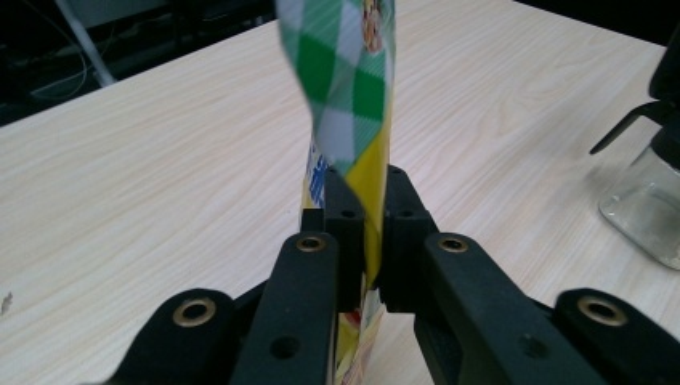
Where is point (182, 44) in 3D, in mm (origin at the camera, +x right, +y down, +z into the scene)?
(-565, -532, 1238)

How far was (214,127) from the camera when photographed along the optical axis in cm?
34.9

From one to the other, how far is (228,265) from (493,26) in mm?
470

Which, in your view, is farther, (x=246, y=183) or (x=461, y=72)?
(x=461, y=72)

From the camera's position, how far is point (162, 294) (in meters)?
0.236

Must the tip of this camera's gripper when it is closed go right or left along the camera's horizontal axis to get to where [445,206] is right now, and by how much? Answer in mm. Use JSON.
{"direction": "right", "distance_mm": 75}

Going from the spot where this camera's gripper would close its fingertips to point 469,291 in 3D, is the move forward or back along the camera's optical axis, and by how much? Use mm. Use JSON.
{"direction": "back", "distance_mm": 53}

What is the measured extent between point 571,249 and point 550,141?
0.393ft

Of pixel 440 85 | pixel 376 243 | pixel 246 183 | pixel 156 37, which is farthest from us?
pixel 156 37

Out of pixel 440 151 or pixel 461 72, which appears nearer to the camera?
pixel 440 151

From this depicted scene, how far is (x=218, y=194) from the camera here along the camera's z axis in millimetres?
292

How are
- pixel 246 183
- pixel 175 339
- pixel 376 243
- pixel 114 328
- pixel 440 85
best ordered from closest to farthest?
pixel 175 339 < pixel 376 243 < pixel 114 328 < pixel 246 183 < pixel 440 85

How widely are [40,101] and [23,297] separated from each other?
162.3 cm

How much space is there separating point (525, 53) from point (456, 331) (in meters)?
0.471

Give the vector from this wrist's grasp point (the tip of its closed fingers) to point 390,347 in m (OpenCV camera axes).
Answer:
(0.021, 0.087, 0.098)

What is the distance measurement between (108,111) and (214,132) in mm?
130

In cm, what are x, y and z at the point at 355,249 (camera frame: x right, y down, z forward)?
(0.4, 1.3, 8.2)

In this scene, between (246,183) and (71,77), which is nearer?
(246,183)

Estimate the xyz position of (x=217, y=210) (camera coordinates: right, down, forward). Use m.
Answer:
(-0.099, 0.015, 0.281)

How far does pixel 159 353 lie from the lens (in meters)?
0.050

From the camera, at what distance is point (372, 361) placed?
0.207 m

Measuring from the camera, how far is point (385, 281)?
8.5 centimetres

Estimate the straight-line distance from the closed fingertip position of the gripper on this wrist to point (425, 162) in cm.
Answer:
21.3

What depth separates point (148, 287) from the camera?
238mm

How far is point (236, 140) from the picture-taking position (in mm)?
336

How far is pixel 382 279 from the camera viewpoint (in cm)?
8.6

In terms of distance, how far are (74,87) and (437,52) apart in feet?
5.472
